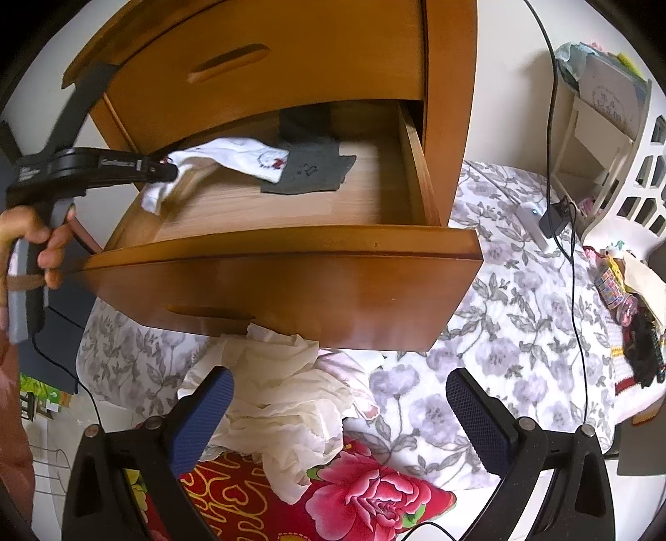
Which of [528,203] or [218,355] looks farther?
[528,203]

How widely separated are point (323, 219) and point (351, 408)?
0.209 meters

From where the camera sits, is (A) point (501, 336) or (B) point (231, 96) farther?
(A) point (501, 336)

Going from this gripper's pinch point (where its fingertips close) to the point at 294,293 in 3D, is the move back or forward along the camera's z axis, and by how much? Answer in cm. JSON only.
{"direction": "forward", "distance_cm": 2.0}

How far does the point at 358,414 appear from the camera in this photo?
27.0 centimetres

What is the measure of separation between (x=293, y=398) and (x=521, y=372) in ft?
1.095

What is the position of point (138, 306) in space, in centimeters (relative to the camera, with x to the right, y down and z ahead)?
(-21.5, 1.4, 21.4)

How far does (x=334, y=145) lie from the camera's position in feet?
1.037

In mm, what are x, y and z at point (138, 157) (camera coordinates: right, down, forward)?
(-157, -107, 134)

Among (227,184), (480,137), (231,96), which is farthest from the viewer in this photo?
(480,137)

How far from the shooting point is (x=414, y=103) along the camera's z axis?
0.741 feet

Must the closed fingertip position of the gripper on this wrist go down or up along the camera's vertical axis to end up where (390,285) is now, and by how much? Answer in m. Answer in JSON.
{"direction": "up", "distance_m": 0.040}

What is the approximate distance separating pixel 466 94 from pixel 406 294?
209mm

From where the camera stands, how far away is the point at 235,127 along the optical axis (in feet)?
1.077

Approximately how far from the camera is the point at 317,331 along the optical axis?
20.2cm

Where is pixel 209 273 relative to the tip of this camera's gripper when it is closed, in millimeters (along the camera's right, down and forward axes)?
(-77, -48, 10)

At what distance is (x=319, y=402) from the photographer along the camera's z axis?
0.646 ft

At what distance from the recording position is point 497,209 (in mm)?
448

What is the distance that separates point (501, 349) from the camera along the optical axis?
32.2cm

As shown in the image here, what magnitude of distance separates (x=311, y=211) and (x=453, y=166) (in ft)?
0.558

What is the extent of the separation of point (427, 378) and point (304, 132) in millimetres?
383

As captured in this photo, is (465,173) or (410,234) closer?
(410,234)

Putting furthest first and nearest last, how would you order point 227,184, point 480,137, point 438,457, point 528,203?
point 480,137
point 528,203
point 227,184
point 438,457

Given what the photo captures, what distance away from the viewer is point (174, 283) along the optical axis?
156 mm

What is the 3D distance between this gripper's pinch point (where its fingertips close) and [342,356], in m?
0.159

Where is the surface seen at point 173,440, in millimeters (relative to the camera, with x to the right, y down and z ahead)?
(-53, 47, 59)

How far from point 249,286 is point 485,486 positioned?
15.08 inches
